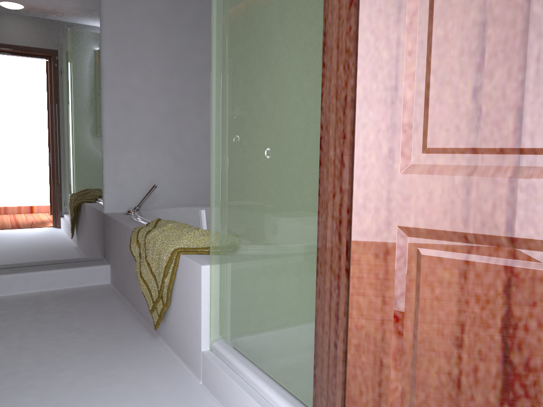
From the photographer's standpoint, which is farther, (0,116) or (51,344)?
(0,116)

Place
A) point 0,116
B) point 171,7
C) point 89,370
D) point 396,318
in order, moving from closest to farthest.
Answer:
point 396,318, point 89,370, point 0,116, point 171,7

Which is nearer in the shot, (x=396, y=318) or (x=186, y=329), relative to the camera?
(x=396, y=318)

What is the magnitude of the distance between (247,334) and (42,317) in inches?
56.8

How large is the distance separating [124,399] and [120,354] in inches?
15.6

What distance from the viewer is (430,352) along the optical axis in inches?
31.2

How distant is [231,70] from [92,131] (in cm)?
187

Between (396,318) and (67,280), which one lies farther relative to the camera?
(67,280)

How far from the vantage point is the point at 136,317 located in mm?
2482

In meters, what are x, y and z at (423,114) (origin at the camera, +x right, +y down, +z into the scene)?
(0.25, -0.15, 0.78)

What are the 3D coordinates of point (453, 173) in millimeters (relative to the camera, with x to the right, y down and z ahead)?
(291, -48, 750)

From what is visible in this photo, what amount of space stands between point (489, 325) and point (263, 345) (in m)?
0.86

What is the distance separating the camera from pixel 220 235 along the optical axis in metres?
1.72

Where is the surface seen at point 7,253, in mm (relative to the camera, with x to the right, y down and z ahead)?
(-1654, 314, 2948)

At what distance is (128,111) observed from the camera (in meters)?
3.26

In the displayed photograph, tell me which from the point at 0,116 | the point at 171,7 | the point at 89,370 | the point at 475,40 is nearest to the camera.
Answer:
the point at 475,40

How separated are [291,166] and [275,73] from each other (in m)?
0.28

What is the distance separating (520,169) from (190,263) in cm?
135

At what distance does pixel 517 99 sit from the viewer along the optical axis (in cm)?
69

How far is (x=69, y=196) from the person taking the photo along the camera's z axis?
3.10 meters

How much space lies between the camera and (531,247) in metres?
0.70

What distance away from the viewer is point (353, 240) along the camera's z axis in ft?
2.81

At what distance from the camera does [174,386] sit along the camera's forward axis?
5.72 ft
